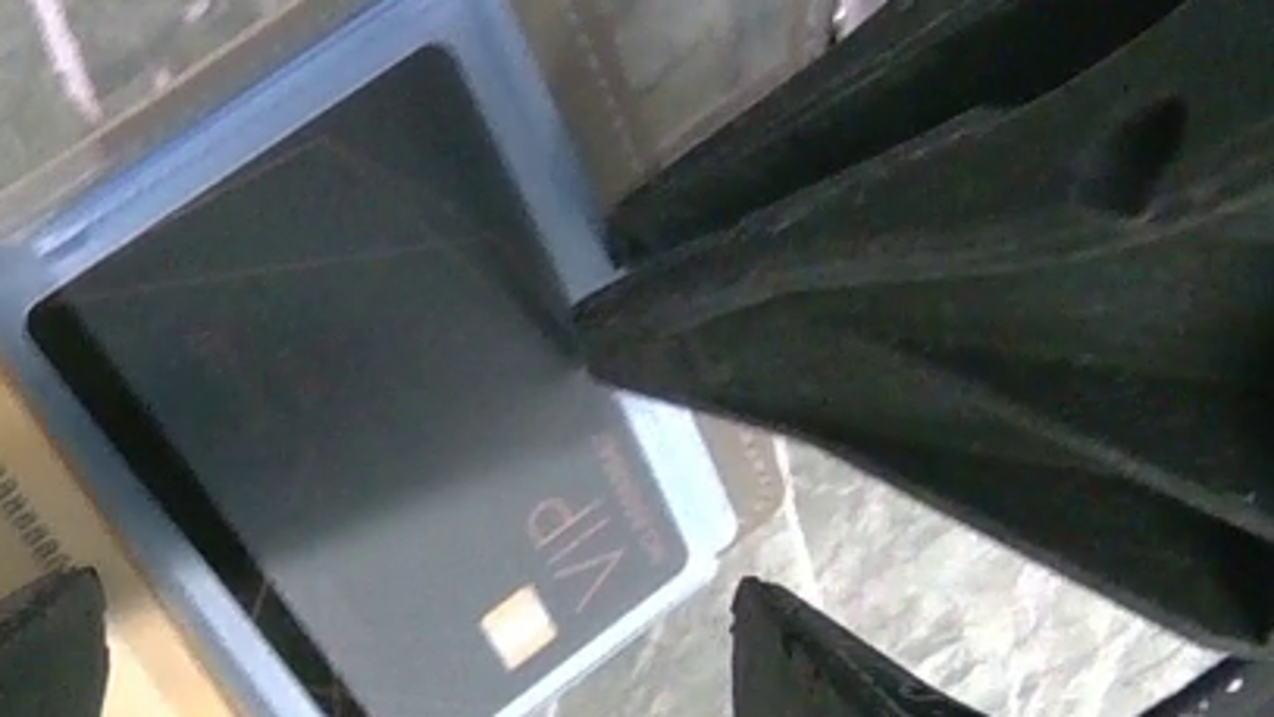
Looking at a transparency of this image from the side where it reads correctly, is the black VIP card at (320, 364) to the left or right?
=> left
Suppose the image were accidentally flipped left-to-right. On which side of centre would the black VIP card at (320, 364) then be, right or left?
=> right
